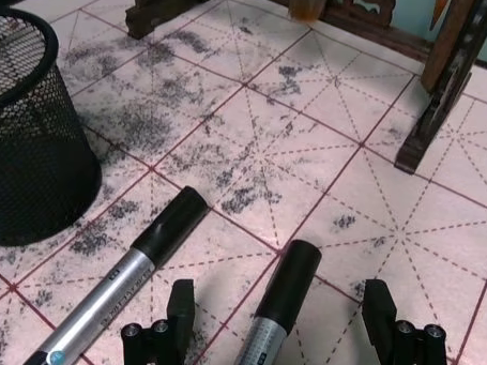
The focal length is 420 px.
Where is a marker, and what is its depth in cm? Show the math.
Position in the image: (158, 242)
Edge pixels: (84, 299), (109, 322)
Size in pixels = √((109 - 84)² + (322 - 299)²) = 34 px
Real size ≈ 1.6 cm
Depth = focal length · real size / size in pixels = 420 · 1.6 / 34 = 19.8 cm
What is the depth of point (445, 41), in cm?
24.3
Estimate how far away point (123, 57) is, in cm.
34.4
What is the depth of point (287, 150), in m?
0.280
